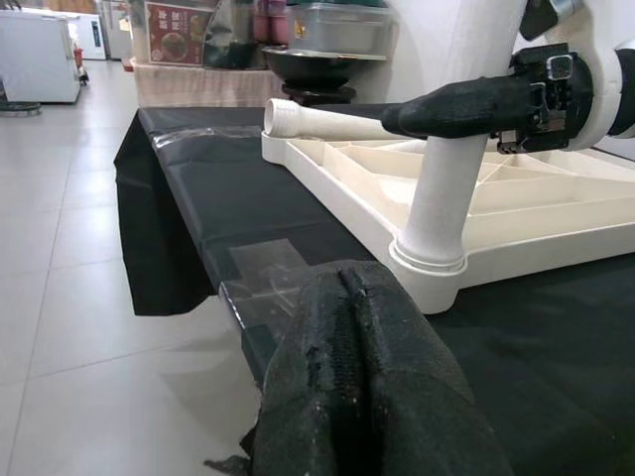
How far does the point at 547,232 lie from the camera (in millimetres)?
362

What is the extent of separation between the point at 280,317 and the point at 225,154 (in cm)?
34.9

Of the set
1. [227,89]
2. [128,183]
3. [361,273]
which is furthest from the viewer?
[227,89]

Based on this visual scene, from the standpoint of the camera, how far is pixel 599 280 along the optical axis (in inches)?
13.73

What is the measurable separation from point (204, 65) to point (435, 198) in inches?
54.59

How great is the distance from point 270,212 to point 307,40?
1.016 metres

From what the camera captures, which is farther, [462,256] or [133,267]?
[133,267]

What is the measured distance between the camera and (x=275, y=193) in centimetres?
45.7

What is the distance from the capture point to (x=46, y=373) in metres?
1.062

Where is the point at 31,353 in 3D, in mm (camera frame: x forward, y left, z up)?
(1119, 815, -325)

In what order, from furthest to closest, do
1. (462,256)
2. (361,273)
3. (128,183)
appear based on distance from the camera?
1. (128,183)
2. (462,256)
3. (361,273)

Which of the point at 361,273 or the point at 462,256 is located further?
the point at 462,256

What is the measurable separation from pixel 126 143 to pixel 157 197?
4.74 inches

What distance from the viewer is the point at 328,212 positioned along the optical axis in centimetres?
42.3

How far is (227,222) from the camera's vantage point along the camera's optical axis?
387 millimetres

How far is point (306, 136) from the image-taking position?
542 mm

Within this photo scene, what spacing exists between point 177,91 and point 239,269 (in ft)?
4.219

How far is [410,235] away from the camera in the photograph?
0.269 metres

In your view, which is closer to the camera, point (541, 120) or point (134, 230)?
point (541, 120)

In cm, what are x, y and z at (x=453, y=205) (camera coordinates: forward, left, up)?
(25.1, -8.0, 1.9)

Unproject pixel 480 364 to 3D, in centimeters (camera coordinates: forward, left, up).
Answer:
(24.7, -9.5, -7.8)

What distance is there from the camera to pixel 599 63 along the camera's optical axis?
0.212m

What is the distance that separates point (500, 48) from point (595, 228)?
0.720 ft
